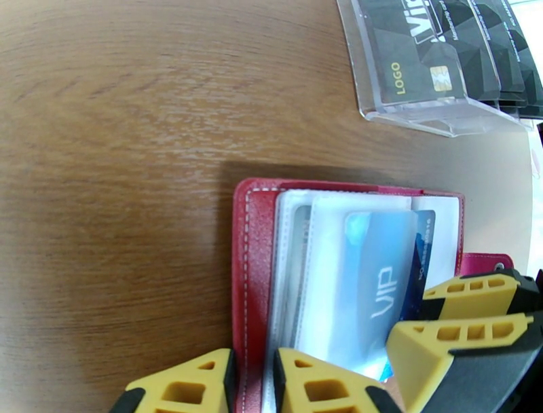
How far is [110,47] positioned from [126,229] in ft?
0.186

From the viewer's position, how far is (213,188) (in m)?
0.084

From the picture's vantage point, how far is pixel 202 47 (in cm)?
7.9

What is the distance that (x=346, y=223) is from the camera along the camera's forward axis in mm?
92

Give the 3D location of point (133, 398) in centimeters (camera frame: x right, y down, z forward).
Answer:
(-3.3, 4.8, 5.6)

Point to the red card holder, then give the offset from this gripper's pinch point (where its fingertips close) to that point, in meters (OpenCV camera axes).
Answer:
[248,271], offset (-0.006, -0.031, -0.006)

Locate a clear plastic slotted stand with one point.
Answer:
(434, 74)

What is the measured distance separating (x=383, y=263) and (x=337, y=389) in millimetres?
53

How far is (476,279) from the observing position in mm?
108

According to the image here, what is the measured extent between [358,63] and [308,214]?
0.232ft

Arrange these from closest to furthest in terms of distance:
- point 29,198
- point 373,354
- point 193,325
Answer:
point 29,198 → point 193,325 → point 373,354

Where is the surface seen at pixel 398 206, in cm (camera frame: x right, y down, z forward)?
(5.8, -0.3, 11.0)

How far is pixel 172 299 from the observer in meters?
0.081

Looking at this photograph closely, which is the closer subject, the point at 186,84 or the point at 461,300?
the point at 186,84

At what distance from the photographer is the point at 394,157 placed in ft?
0.385

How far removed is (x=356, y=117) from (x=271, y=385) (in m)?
0.107

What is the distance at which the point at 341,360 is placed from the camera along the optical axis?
3.82 inches

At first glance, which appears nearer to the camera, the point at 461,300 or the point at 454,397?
the point at 454,397

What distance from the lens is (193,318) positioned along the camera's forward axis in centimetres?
8.4
